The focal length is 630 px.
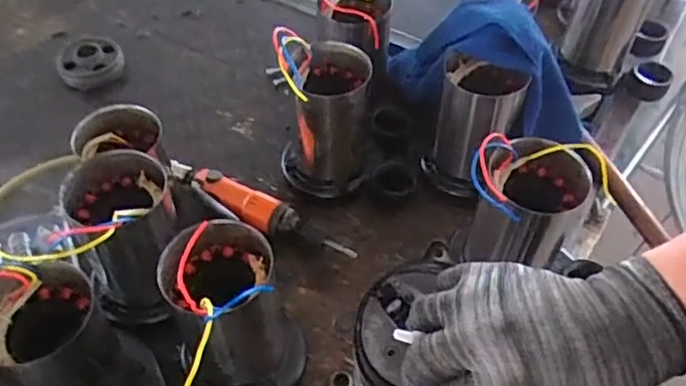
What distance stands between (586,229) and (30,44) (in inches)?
35.25

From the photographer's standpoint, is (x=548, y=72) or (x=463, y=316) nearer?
(x=463, y=316)

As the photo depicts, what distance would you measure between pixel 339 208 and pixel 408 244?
93 mm

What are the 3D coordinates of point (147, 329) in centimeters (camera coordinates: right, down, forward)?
(-20.1, 14.1, 64.9)

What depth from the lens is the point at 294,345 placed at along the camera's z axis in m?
0.631

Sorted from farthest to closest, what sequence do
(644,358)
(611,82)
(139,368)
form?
(611,82) > (139,368) > (644,358)

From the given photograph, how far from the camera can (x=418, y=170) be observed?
0.798m

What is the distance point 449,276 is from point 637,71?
25.71 inches

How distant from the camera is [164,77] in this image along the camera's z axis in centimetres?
90.4

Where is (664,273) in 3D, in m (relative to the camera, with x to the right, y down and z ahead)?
(0.180, 0.045, 0.353)

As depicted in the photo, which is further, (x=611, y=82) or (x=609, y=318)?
(x=611, y=82)

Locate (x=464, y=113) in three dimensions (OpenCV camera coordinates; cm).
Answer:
(13.1, -8.5, 67.6)

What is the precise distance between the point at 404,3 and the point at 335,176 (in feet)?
1.448

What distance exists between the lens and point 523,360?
32.5cm

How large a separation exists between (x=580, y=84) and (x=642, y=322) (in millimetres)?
591

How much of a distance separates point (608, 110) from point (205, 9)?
25.42 inches

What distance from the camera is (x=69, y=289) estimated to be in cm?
52.9

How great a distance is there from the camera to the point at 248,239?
55.3 cm

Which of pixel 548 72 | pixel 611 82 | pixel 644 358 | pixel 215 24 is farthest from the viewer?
pixel 215 24

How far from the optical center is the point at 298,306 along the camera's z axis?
0.686 m

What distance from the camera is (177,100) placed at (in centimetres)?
87.6

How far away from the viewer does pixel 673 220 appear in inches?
56.50

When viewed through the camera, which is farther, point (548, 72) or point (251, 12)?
point (251, 12)
